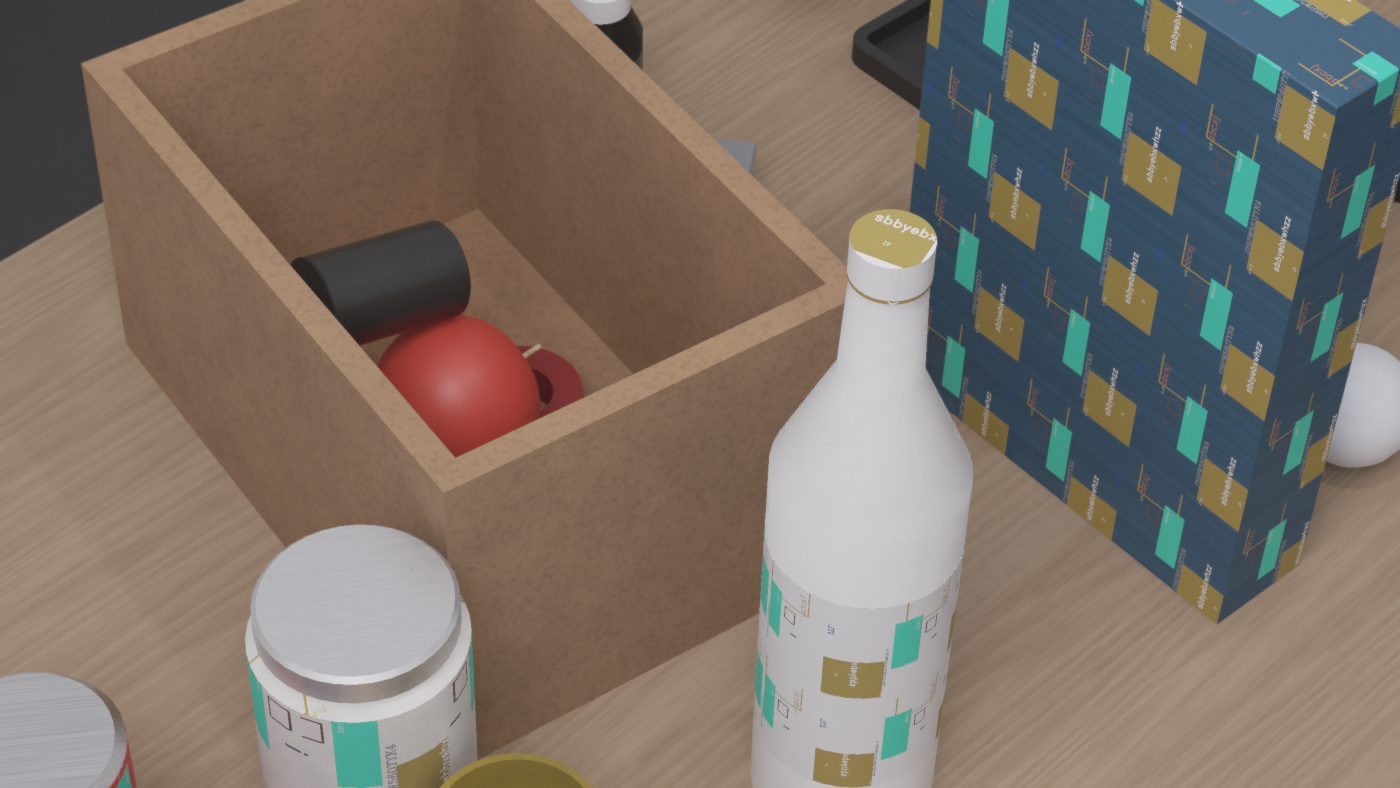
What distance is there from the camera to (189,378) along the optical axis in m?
1.328

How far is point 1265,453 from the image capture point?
1.217m

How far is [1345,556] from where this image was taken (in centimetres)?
132.0

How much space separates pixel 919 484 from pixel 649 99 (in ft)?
0.901

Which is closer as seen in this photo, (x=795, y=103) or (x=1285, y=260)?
(x=1285, y=260)

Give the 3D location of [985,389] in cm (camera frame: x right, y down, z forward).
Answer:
(13.0, -0.2, 134.4)

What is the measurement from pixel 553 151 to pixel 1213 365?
332mm

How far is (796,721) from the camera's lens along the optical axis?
115.6cm

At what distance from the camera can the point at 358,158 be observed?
1.390m

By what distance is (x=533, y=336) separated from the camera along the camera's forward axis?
55.12 inches

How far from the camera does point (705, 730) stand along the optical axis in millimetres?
1242

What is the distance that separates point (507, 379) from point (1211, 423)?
0.298m

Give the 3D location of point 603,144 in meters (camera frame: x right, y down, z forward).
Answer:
(-0.043, -0.111, 1.311)

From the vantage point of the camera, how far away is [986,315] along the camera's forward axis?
1316mm

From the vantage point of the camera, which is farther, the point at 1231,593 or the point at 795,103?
the point at 795,103

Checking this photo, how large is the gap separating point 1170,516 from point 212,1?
1969 mm

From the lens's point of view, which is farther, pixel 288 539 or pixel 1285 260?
pixel 288 539
